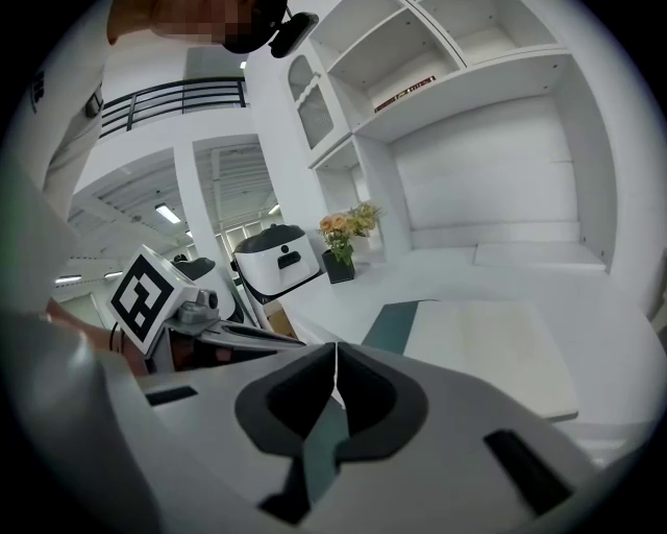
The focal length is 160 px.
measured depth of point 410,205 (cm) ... 65.6
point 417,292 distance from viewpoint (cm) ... 35.4
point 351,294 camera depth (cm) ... 45.8
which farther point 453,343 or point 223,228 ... point 223,228
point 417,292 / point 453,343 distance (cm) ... 18.3
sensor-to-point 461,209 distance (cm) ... 49.6
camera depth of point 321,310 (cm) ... 42.7
